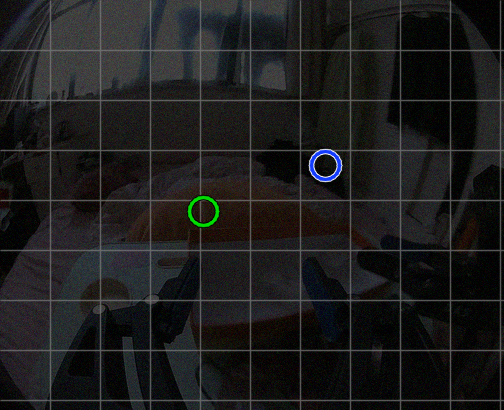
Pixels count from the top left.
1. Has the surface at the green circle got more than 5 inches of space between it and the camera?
Yes.
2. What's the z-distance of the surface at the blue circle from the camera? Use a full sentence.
The z-distance from the camera to the surface at the blue circle is 51.0 inches.
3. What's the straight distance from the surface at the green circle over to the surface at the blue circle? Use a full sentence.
A string stretched from the surface at the green circle to the surface at the blue circle would measure 46.6 inches.
